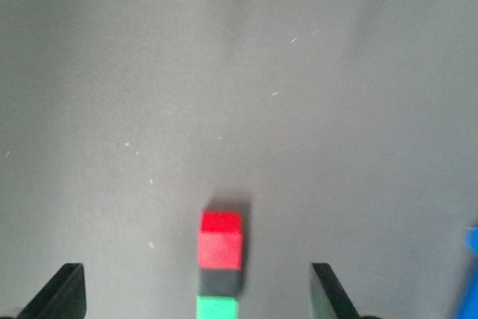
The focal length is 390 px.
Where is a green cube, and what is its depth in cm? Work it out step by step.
Position in the image: (217, 311)
Endpoints: (196, 313), (238, 313)
Size in pixels = 238 - 196 = 42 px
Actual size ≈ 4.1 cm
Distance from the camera = focal length · actual size / size in pixels = 390 · 4.1 / 42 = 38.1 cm
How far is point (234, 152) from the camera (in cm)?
33.9
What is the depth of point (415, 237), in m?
0.36
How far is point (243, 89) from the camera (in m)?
0.32
